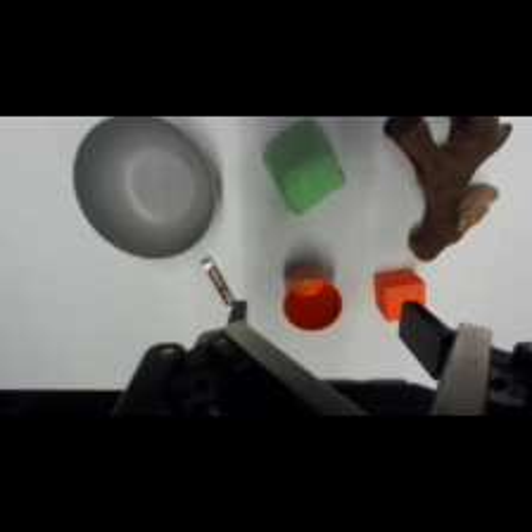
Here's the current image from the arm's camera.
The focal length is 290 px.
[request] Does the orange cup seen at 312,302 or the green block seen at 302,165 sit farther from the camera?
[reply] orange cup
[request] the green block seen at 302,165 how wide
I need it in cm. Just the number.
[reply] 8.0
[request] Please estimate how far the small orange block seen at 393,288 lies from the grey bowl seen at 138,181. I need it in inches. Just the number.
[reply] 15.1
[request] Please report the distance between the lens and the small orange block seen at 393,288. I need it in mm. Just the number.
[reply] 403
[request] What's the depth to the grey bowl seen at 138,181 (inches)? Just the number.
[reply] 15.7
